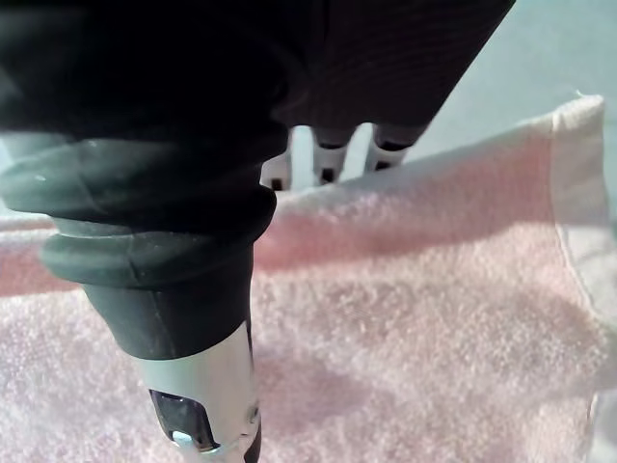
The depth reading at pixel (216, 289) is 6.4 centimetres.
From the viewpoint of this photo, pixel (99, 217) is 5.2 centimetres away.
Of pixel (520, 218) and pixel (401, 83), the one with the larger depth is pixel (520, 218).
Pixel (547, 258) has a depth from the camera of 16.1 centimetres.
